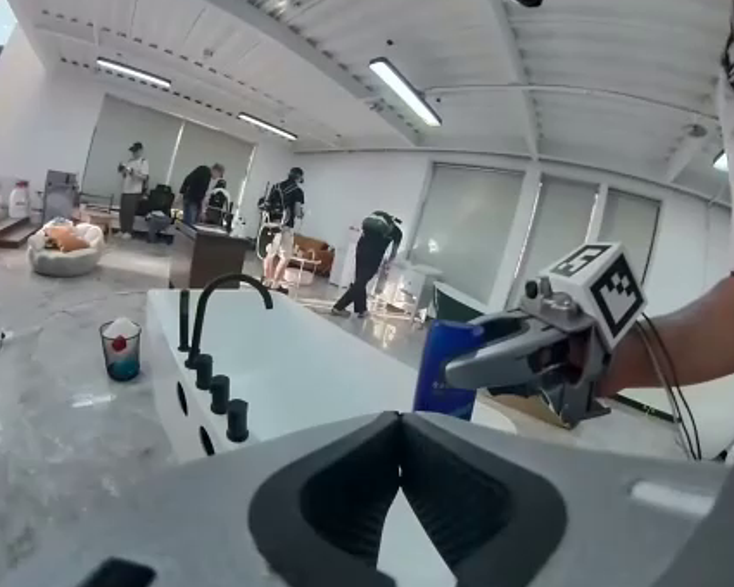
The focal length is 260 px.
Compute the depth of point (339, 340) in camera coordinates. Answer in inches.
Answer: 48 in.
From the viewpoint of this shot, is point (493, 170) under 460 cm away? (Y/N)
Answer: Y.
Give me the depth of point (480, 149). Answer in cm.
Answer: 346 cm.
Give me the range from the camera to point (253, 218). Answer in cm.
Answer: 534 cm.
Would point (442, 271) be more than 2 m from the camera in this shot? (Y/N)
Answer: Y.
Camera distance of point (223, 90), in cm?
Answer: 359 cm.
